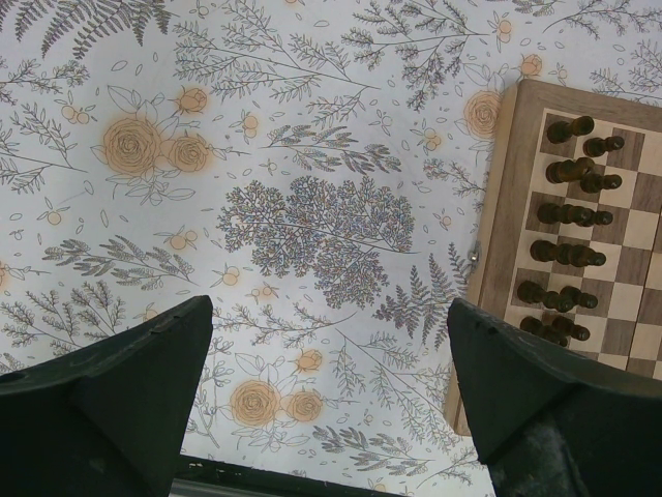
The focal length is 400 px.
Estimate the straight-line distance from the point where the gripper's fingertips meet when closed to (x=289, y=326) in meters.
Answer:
0.183

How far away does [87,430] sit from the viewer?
7.4 centimetres

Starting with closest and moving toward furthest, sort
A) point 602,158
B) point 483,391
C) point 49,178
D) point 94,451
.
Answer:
point 94,451 < point 483,391 < point 49,178 < point 602,158

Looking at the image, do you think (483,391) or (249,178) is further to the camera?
(249,178)

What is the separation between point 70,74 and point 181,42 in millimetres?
81

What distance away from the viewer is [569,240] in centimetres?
32.5

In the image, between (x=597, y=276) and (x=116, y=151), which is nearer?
(x=116, y=151)

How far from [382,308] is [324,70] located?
0.635 ft

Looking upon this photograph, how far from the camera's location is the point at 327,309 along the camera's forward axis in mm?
328

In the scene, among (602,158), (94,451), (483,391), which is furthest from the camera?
(602,158)

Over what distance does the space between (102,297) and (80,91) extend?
15.1cm

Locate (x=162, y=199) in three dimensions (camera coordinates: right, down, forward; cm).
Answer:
(-12.8, -4.0, 30.3)

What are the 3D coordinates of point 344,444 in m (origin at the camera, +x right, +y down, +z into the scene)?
(0.011, 0.164, 0.342)

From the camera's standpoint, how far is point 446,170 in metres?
0.331

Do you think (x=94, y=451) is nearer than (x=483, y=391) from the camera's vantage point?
Yes

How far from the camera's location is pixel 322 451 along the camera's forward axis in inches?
13.37

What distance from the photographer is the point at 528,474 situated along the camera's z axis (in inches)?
3.46

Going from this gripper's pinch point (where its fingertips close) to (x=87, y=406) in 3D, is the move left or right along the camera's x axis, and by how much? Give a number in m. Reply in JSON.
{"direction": "left", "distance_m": 0.043}

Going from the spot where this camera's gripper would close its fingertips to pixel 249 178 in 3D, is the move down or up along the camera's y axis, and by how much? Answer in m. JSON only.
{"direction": "up", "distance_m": 0.076}

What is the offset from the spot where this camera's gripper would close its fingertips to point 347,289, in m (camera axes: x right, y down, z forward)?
(0.014, 0.011, 0.180)

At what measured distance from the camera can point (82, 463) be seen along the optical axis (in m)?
0.073

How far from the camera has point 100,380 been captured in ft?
0.255

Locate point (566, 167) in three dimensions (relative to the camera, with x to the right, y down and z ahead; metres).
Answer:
(0.173, -0.063, 0.295)

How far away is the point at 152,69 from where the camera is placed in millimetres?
293

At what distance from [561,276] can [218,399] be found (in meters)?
0.294

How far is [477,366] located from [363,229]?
21.6 centimetres

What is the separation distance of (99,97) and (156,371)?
0.873 ft
